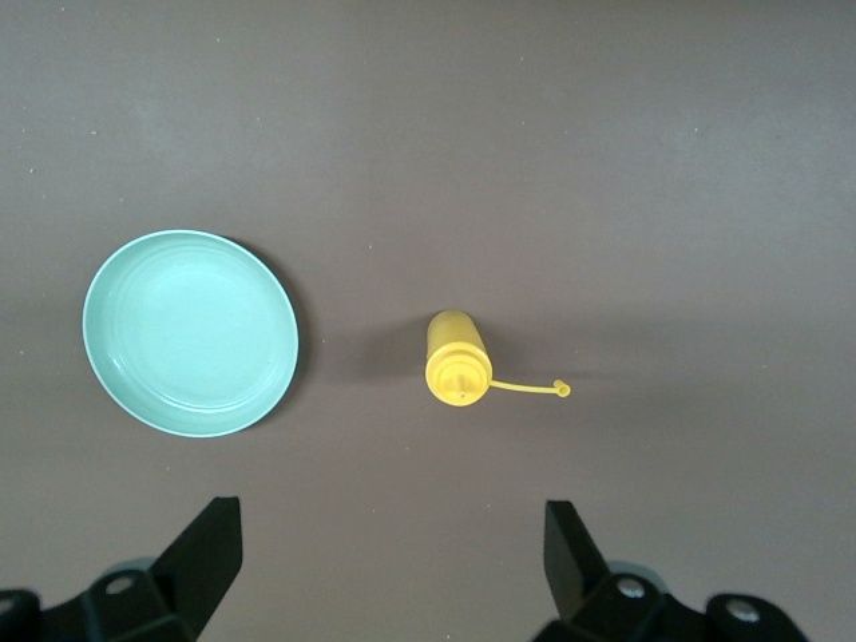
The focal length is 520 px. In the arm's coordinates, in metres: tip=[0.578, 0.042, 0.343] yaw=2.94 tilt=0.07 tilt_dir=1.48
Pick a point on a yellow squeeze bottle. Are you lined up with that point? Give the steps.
Yellow squeeze bottle: pixel (459, 371)
Where the gripper would land: (413, 320)
Gap right in the image ≈ 0.033 m
Gap up in the image ≈ -0.008 m
Image right, in the arm's axes = (cos(yaw), sin(yaw)) = (cos(2.94), sin(2.94)) = (-0.980, 0.200)
Image up, in the arm's axes = (-sin(yaw), cos(yaw)) = (-0.200, -0.980)
Move = gap right * image right + gap up * image up = 0.033 * (-0.980, 0.200) + (-0.008) * (-0.200, -0.980) = (-0.031, 0.014) m
Goal = tip + move = (0.578, 0.042) + (-0.031, 0.014) = (0.547, 0.056) m
Length of the move = sqrt((-0.031)^2 + 0.014^2) = 0.034 m
Lined up (within 0.02 m)? 0.034 >= 0.02, so no
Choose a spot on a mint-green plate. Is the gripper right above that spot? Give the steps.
Mint-green plate: pixel (191, 324)
Where the gripper would land: (413, 320)
Gap right in the image ≈ -0.212 m
Gap up in the image ≈ 0.000 m
Image right, in the arm's axes = (cos(yaw), sin(yaw)) = (cos(2.94), sin(2.94)) = (-0.980, 0.200)
Image up, in the arm's axes = (-sin(yaw), cos(yaw)) = (-0.200, -0.980)
Move = gap right * image right + gap up * image up = -0.212 * (-0.980, 0.200) + 0.000 * (-0.200, -0.980) = (0.208, -0.042) m
Goal = tip + move = (0.578, 0.042) + (0.208, -0.042) = (0.786, 0.000) m
Length of the move = sqrt(0.208^2 + (-0.042)^2) = 0.212 m
Lined up (within 0.02 m)? 0.212 >= 0.02, so no
